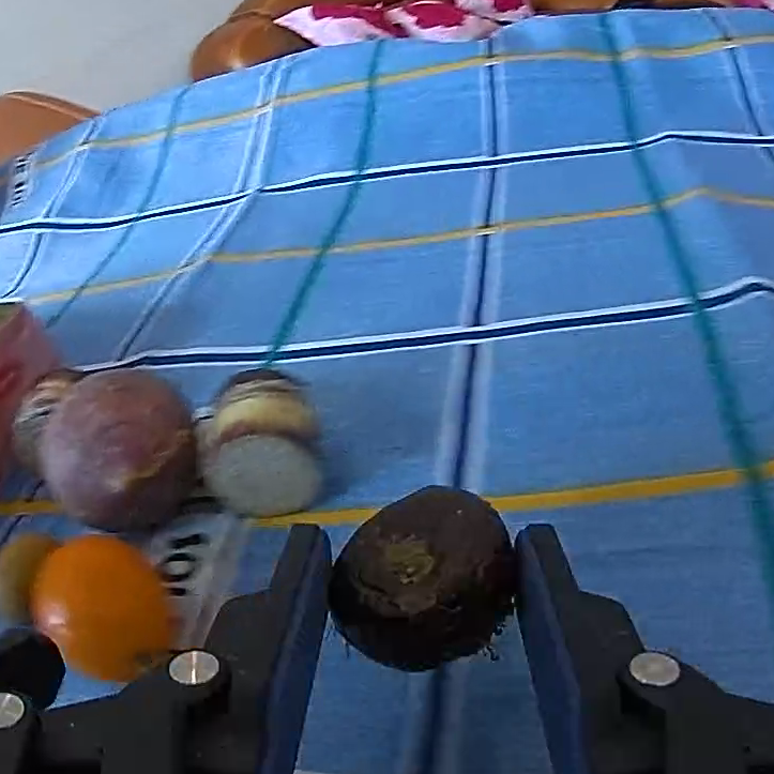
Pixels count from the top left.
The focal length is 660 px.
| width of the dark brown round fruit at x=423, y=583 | 3.5cm |
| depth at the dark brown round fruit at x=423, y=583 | 10.7cm |
